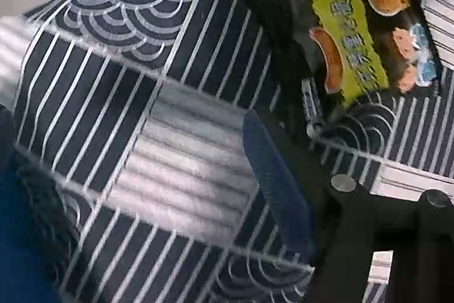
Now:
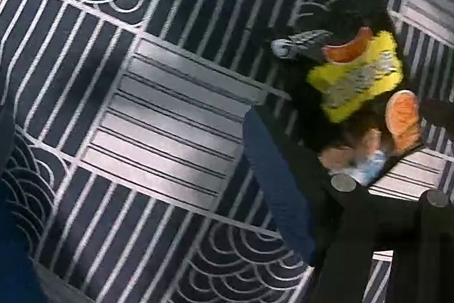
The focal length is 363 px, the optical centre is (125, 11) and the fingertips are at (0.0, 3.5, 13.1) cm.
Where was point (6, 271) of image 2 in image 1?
[33, 299]
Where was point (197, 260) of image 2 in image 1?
[215, 288]
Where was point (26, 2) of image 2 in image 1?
[52, 49]
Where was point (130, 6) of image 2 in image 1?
[151, 53]
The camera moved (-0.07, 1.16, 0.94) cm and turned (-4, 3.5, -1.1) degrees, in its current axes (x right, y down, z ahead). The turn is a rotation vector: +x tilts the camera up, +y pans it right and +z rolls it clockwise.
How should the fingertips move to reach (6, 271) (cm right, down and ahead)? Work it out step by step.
Match in image 1: (33, 299)
Lens distortion: too large to triangulate
Depth ≈ 13.9 cm
Right of the camera ≈ -5.9 cm
Down from the camera ≈ 12.9 cm
From the fingertips = (right, down, depth) - fingertips = (-5.9, 12.9, 13.9) - (0.0, 3.5, 13.1) = (-5.9, 9.4, 0.8) cm
Is that point where the fingertips would close? no
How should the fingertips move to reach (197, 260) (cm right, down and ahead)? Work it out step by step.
Match in image 1: (215, 288)
Lens distortion: too large to triangulate
Depth ≈ 15.3 cm
Right of the camera ≈ 3.7 cm
Down from the camera ≈ 12.9 cm
From the fingertips = (right, down, depth) - fingertips = (3.7, 12.9, 15.3) - (0.0, 3.5, 13.1) = (3.7, 9.4, 2.2) cm
Is that point where the fingertips would close? no
